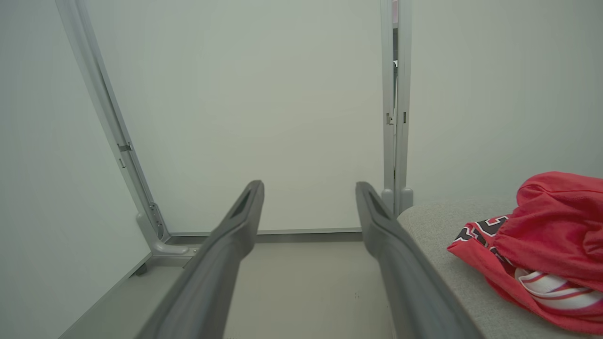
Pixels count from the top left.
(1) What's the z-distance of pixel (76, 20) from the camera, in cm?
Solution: about 69.2cm
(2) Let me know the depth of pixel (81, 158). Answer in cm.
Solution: about 70.4cm
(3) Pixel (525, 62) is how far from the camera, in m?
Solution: about 0.637m
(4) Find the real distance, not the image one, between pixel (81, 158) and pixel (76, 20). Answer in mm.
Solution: about 446mm
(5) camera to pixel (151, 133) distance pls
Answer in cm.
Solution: about 89.5cm
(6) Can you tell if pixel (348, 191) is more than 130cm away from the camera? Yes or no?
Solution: no
